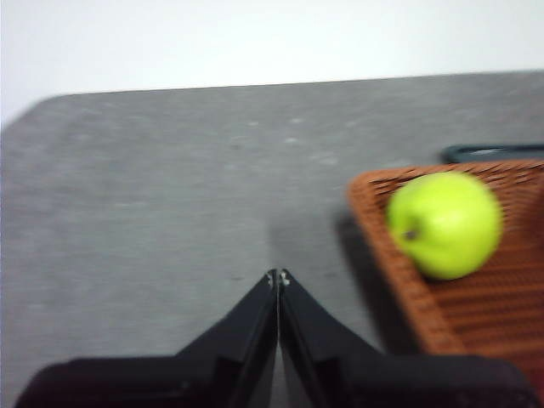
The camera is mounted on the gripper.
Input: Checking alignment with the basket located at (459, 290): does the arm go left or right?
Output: right
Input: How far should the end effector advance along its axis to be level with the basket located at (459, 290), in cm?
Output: approx. 12.2 cm
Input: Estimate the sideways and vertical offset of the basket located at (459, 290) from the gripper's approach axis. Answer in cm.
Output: right: 12.8 cm / down: 8.1 cm
